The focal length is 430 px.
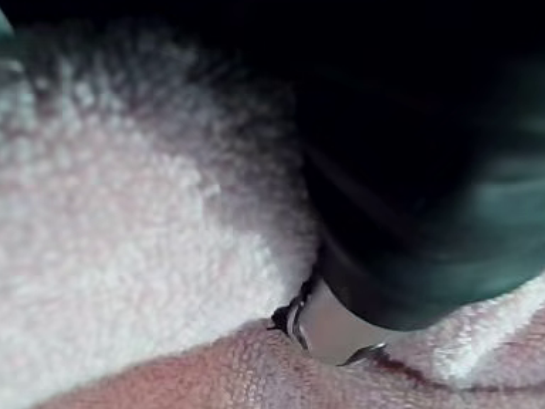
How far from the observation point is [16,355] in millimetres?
71

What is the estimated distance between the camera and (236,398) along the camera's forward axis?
0.090m

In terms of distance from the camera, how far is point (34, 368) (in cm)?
7.3

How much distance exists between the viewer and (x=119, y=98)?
70 mm

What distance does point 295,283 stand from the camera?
0.269 ft

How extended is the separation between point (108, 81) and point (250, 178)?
0.028 meters

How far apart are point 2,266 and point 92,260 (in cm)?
1.4

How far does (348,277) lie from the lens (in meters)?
0.075

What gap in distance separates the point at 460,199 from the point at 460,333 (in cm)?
3.8

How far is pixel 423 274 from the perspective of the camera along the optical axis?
0.224 feet

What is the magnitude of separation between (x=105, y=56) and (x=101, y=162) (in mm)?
17

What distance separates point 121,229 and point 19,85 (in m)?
0.026

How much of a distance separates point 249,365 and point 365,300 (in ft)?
0.112

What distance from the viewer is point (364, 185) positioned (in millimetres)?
66

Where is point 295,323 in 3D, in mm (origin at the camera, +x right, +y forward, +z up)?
(5, 87, -25)

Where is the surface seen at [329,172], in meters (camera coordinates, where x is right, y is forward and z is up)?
(0.009, 0.071, 0.005)

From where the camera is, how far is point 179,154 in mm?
74

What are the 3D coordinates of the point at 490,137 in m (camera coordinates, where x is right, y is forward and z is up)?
(0.026, 0.053, 0.008)

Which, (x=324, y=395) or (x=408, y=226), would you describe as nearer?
(x=408, y=226)
